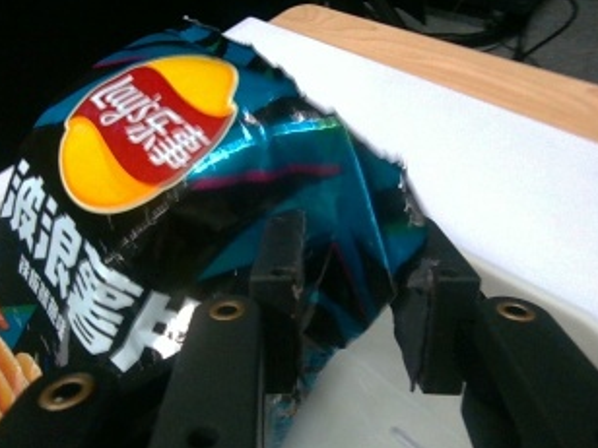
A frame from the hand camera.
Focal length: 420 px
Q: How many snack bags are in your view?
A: One
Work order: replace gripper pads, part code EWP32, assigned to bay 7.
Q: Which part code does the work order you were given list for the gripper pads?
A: The work order lists part code EWP32.
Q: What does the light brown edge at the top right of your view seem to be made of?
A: Wood or wood laminate
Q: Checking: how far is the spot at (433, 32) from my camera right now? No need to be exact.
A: Roughly 134 cm
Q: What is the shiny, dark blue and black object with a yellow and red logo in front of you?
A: A bag of Lay's potato chips
